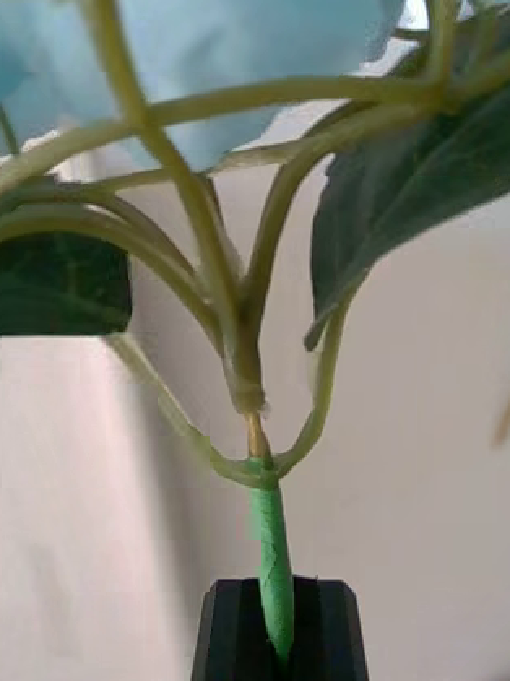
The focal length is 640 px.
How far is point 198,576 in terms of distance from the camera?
39.6cm

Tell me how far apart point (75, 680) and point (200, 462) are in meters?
0.15

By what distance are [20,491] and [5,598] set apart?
66mm

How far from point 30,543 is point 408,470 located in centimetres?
22.4

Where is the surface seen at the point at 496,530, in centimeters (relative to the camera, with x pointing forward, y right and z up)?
(42.1, 15.8, -12.4)

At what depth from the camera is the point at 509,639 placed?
449mm

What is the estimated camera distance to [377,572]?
41.8 cm

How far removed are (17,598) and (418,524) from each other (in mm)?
242

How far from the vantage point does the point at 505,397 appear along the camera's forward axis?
0.39 metres

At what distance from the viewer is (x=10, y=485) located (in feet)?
1.18

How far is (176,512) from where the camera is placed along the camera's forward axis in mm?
382

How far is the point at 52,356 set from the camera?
0.34 meters

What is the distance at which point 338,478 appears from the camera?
1.293 feet

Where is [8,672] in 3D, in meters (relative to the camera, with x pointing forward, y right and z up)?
(0.393, -0.142, -0.191)

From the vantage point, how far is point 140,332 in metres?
0.35

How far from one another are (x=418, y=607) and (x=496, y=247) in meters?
0.24

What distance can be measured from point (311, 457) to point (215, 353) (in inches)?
3.45

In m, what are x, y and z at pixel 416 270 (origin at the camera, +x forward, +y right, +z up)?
(0.361, 0.093, 0.041)
